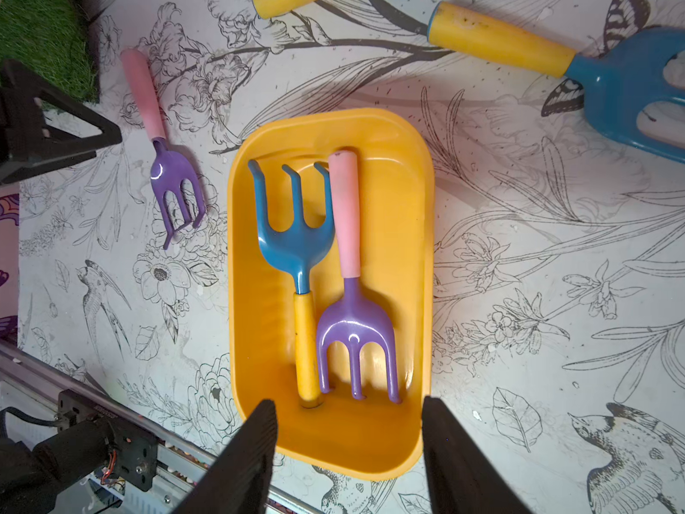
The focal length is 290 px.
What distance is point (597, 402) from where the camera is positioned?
209 millimetres

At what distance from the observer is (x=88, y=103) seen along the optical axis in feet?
1.301

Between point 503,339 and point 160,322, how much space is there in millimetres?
389

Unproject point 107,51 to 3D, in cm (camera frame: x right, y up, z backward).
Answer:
(-30.6, 25.0, -37.9)

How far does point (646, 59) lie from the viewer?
7.08 inches

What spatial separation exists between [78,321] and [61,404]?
4.91 inches

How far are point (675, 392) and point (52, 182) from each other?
731 mm

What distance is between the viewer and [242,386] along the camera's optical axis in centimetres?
25.1

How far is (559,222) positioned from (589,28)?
0.419 ft

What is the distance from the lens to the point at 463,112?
0.229 meters

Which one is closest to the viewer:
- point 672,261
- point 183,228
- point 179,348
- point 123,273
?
point 672,261

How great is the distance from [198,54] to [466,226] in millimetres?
336

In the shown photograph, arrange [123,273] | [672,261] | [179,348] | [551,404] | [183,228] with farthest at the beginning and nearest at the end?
[123,273]
[179,348]
[183,228]
[551,404]
[672,261]

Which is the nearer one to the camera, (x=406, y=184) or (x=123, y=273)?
(x=406, y=184)

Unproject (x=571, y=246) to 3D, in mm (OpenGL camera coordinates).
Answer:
(169, 7, -208)

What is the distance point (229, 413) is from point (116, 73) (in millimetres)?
423

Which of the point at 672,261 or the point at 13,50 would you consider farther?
the point at 13,50

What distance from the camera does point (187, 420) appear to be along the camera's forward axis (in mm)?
369

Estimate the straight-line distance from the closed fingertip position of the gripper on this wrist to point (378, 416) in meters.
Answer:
0.174

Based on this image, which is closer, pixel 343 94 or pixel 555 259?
pixel 555 259

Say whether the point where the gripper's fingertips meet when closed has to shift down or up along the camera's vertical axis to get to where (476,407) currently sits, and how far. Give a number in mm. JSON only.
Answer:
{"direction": "down", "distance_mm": 68}

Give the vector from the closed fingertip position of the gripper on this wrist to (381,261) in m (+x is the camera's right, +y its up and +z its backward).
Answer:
(0.032, 0.046, -0.163)

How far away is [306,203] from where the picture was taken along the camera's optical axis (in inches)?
11.06

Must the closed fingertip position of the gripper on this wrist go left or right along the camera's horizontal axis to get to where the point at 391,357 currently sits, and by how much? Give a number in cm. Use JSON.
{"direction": "right", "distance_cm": 3.8}

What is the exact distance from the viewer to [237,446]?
0.074 m

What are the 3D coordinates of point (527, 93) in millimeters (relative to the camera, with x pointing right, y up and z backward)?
(140, 115, -212)

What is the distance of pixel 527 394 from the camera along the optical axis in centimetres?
22.6
